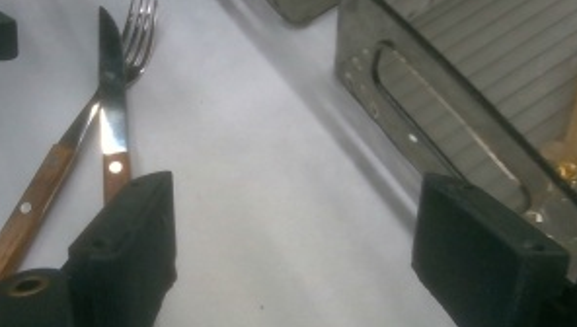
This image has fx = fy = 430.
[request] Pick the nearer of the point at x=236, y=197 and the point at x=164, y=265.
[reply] the point at x=164, y=265
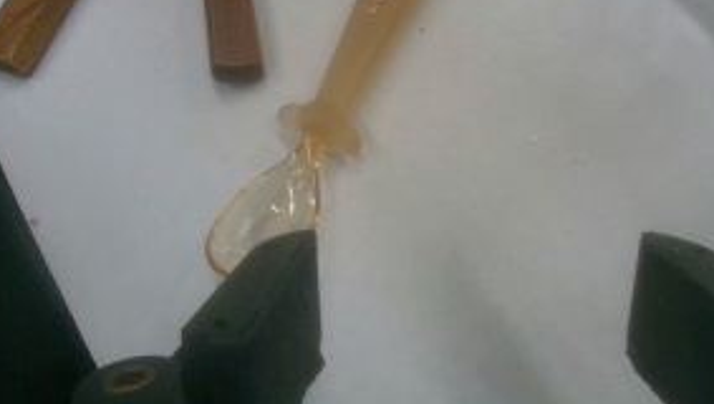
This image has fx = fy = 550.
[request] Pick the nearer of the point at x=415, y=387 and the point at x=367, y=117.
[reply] the point at x=415, y=387
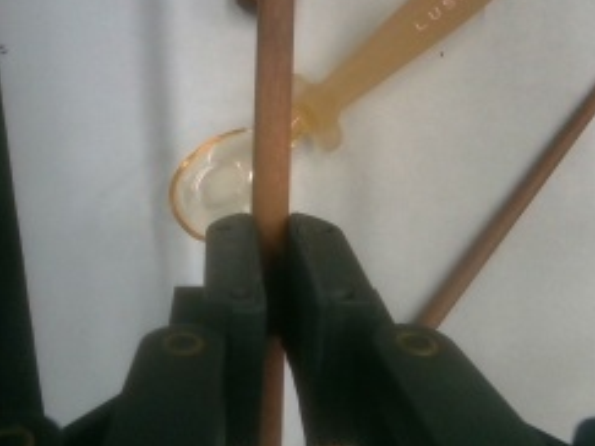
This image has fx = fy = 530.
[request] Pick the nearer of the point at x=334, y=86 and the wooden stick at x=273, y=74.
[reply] the wooden stick at x=273, y=74
